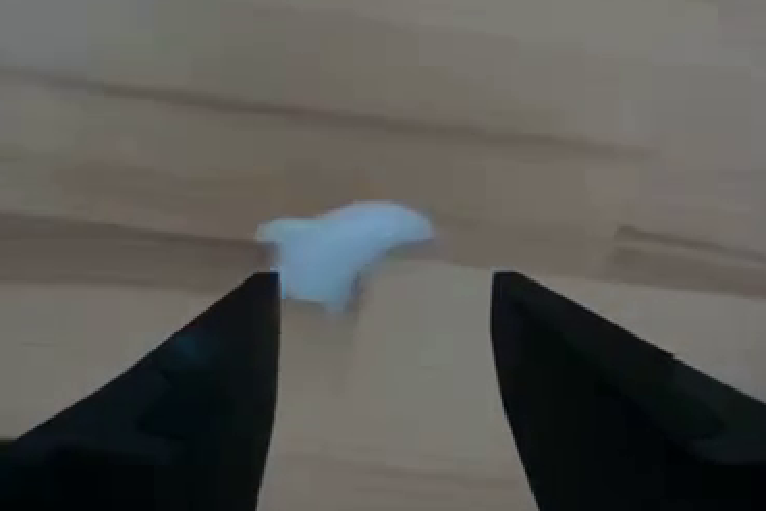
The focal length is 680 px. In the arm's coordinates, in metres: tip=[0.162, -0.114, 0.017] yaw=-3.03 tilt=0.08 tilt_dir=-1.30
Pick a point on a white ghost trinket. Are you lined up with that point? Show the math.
White ghost trinket: at (345, 246)
Where the gripper would land: (376, 230)
Gap right in the picture: about -0.005 m
Gap up in the picture: about -0.002 m
Picture right, in the arm's axes = (cos(yaw), sin(yaw)) = (cos(-3.03), sin(-3.03)) = (-0.994, -0.111)
Picture up, in the arm's axes = (-sin(yaw), cos(yaw)) = (0.111, -0.994)
Move = gap right * picture right + gap up * picture up = -0.005 * (-0.994, -0.111) + (-0.002) * (0.111, -0.994) = (0.005, 0.003) m
Target = tip + move = (0.162, -0.114) + (0.005, 0.003) = (0.167, -0.111) m
Length of the move = sqrt(0.005^2 + 0.003^2) = 0.006 m
Lined up (within 0.02 m)? 0.006 < 0.02, so yes
